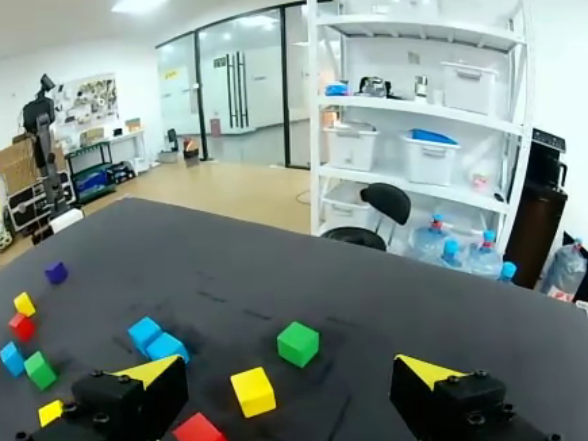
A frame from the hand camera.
Scanning the picture right to left like Arabic text, which would you reach first, the green cube located at <298, 340> or the red cube located at <196, 434>?
a. the red cube
b. the green cube
b

First claim: the red cube located at <196, 434> is not nearer the camera than the green cube located at <298, 340>. Second claim: the green cube located at <298, 340> is not nearer the camera than the red cube located at <196, 434>. Which is mistaken, the first claim or the second claim?
a. the second claim
b. the first claim
b

Using column numbers that increase to the right, is the column of the red cube located at <196, 434> the smaller number compared with the green cube located at <298, 340>?
a. no
b. yes
b

If the photo were a map with north at the top, would the green cube located at <298, 340> be south of the red cube located at <196, 434>?
a. yes
b. no
b

